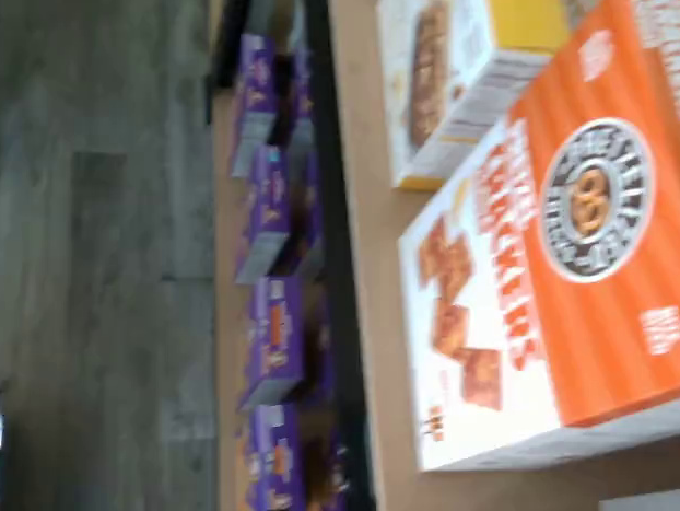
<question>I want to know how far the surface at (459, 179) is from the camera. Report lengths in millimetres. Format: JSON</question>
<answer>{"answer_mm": 332}</answer>
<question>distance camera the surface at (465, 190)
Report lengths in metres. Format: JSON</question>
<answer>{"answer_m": 0.324}</answer>
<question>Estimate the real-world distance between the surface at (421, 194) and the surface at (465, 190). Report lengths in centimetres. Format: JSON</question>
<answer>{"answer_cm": 10.4}</answer>
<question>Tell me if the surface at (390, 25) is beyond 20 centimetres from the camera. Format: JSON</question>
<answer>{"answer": true}</answer>
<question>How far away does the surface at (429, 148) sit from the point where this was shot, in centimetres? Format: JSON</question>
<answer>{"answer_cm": 38.1}</answer>
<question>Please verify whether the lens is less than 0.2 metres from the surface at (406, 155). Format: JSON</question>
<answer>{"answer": false}</answer>
